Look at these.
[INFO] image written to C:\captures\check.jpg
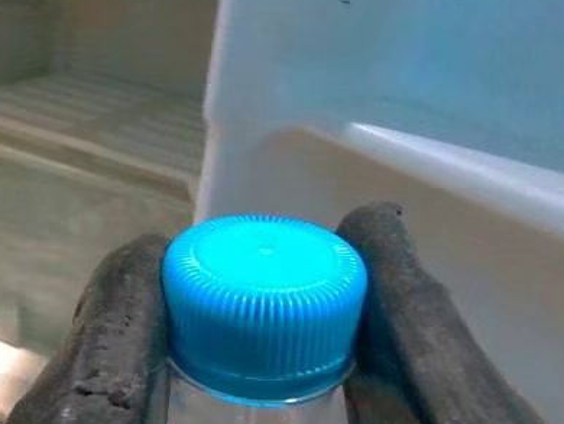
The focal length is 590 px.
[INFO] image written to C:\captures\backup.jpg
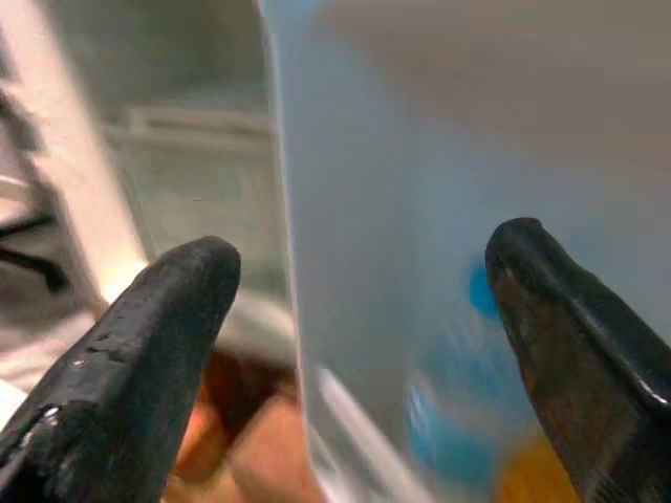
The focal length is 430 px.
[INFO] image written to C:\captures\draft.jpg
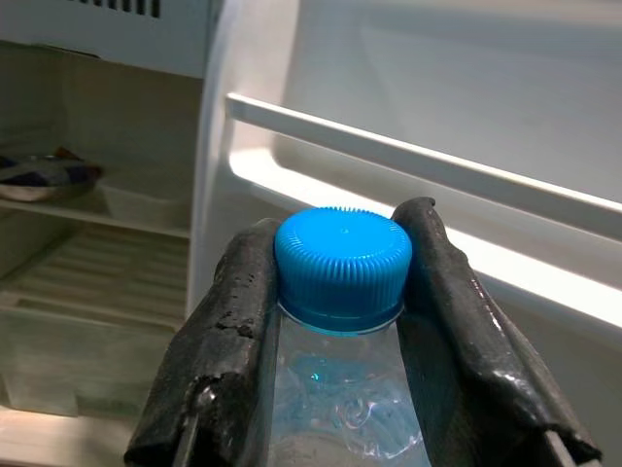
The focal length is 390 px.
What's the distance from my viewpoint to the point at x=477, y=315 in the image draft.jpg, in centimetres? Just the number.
6.1
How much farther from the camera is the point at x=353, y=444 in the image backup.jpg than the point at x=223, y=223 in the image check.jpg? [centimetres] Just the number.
17.5
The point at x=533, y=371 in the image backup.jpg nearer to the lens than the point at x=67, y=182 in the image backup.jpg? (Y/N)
Y.
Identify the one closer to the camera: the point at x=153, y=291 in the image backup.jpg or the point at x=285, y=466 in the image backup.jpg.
point at x=153, y=291 in the image backup.jpg
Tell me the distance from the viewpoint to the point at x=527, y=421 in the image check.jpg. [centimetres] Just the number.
6.3
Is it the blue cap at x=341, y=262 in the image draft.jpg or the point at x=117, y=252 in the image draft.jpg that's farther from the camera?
point at x=117, y=252 in the image draft.jpg
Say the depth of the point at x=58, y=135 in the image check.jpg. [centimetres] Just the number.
51.2
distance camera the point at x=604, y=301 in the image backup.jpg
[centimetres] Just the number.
6.8
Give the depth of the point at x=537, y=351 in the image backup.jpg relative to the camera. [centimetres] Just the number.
7.9
